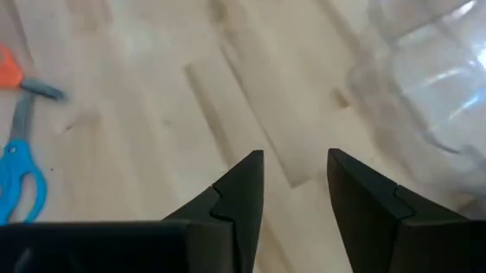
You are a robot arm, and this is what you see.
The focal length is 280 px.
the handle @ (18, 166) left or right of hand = Left
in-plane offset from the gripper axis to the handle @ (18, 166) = 235 mm to the left / 70 mm down
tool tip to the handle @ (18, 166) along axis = 117 mm
